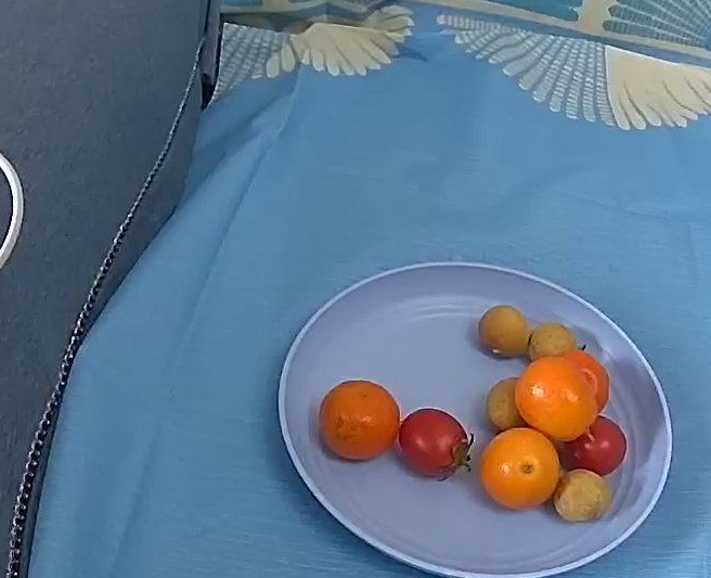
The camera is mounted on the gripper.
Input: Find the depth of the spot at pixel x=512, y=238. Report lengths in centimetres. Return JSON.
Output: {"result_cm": 49.5}
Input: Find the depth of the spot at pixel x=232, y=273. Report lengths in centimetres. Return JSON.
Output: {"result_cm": 45.3}
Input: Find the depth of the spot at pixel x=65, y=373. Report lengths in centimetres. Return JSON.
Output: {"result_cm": 36.5}
